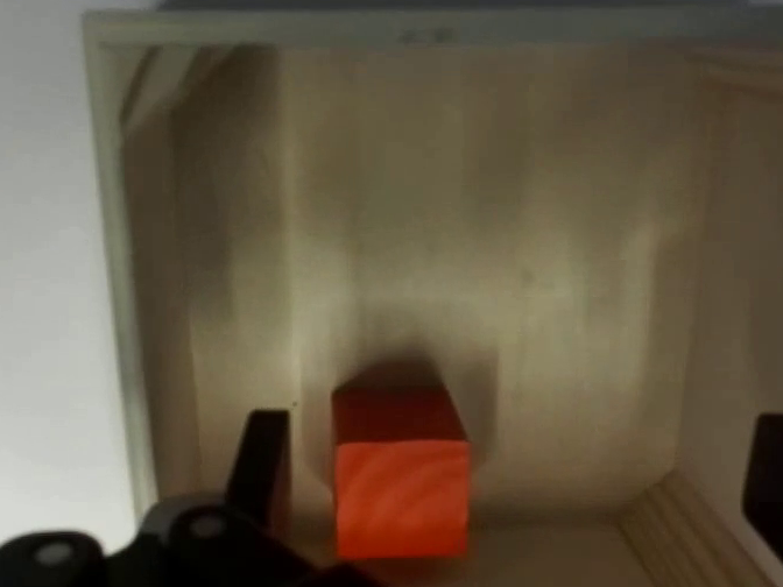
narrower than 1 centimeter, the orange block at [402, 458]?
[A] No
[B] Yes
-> A
